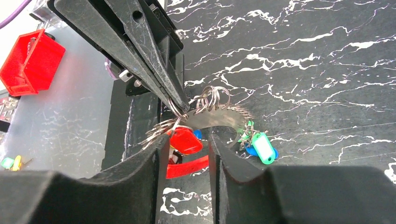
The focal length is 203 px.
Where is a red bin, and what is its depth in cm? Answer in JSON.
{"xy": [30, 63], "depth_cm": 52.9}
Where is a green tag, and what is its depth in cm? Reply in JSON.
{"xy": [263, 147], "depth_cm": 25.0}
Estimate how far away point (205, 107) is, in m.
0.171
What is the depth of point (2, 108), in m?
0.628
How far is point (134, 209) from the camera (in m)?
0.067
